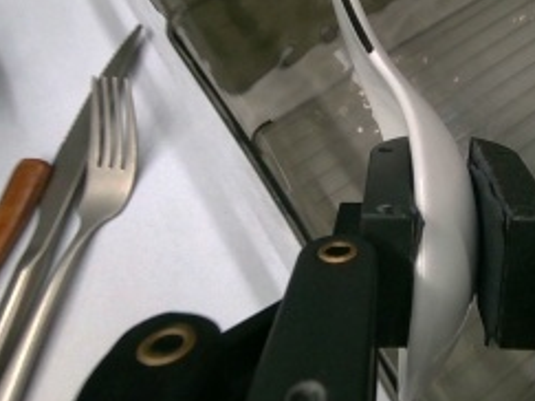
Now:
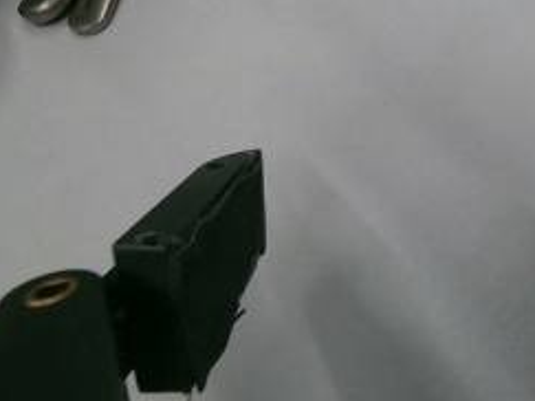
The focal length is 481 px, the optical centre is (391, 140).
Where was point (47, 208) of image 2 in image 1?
out of view
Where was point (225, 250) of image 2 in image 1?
on the gripper
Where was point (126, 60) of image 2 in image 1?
out of view
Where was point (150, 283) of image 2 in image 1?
on the gripper
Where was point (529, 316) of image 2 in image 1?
out of view
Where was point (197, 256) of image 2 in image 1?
on the gripper
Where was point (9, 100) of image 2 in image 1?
out of view
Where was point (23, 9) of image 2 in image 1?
out of view
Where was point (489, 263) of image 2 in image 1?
out of view
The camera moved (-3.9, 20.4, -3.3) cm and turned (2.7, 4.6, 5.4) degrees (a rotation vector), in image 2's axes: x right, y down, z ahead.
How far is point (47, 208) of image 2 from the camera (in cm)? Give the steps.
Match in image 1: out of view, so can't triangulate
Estimated depth ≈ 12.5 cm
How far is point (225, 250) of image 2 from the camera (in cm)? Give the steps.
Match in image 1: it moves with the camera, so can't triangulate
Estimated depth ≈ 7.3 cm
